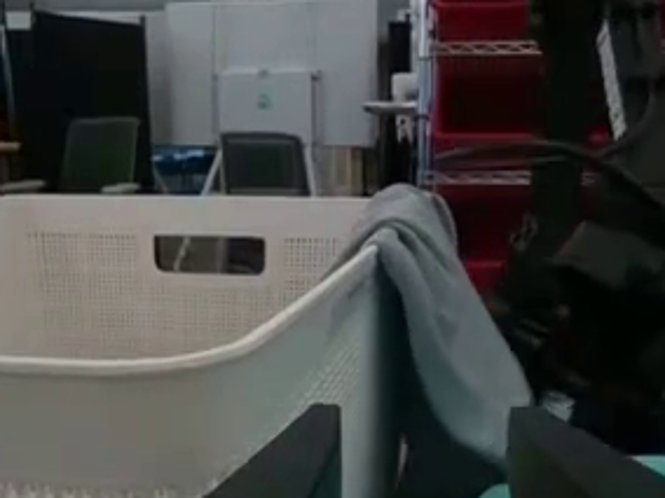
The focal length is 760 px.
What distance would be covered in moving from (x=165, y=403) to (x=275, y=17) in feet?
16.691

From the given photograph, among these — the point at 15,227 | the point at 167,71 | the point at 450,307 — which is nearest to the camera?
the point at 450,307

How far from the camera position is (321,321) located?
19.4cm

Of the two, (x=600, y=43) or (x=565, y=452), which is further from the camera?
(x=600, y=43)

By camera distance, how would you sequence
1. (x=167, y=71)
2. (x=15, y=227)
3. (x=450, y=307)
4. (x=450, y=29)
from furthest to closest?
(x=167, y=71) → (x=450, y=29) → (x=15, y=227) → (x=450, y=307)

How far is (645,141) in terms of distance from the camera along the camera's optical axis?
19.10 inches

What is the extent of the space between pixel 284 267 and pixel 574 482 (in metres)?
0.426

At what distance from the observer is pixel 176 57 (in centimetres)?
511.1

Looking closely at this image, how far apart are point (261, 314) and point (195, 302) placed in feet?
0.153

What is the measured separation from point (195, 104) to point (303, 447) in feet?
16.953

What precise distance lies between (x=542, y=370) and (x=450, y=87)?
160.8cm

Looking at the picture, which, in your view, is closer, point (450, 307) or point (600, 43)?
point (450, 307)

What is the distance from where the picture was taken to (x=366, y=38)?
16.085 ft

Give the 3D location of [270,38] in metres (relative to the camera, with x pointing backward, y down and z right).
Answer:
(-4.993, -1.336, -0.390)

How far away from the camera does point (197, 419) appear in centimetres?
13.8

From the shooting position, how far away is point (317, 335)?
0.191 meters

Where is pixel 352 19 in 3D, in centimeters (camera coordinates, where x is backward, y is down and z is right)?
(-491.2, -143.7, 13.2)

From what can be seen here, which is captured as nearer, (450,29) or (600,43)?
(600,43)

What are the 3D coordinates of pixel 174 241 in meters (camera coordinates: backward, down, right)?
(-0.525, -0.004, -0.107)

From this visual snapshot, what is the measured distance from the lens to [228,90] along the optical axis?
4979 millimetres

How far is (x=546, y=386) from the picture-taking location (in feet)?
1.341

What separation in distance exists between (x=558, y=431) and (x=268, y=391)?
78mm

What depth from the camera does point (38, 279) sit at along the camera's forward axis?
20.98 inches
